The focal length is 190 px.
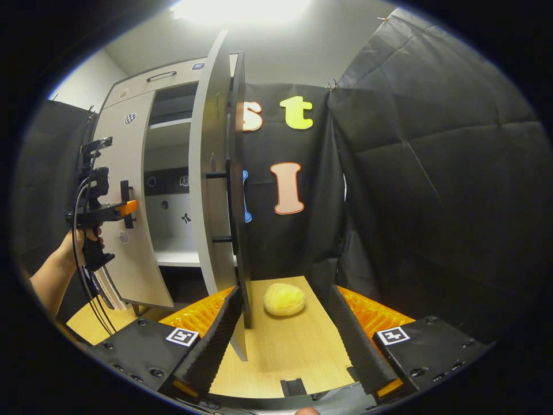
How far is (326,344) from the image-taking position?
416 millimetres

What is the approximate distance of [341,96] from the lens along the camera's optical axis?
79.4cm

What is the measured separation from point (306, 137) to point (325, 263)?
86.5cm

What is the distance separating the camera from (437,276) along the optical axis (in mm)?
342

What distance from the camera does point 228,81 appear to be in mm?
371

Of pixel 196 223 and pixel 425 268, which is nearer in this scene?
pixel 196 223

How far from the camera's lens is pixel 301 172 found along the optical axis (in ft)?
3.408

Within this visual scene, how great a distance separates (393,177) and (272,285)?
67.2 cm

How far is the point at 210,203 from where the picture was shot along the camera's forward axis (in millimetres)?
238

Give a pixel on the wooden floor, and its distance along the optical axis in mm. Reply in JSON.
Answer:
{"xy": [284, 351], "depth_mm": 403}

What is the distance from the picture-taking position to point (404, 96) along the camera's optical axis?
0.361 metres

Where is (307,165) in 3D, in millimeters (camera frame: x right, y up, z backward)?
(179, 278, -1035)

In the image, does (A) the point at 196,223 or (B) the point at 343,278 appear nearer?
(A) the point at 196,223

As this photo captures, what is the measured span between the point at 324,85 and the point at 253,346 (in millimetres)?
1657

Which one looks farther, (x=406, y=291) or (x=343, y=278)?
(x=343, y=278)

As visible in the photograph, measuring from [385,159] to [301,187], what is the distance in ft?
1.824

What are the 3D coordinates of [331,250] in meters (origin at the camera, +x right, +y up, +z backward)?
(0.321, -0.285, -1.026)

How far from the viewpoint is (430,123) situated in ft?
1.010
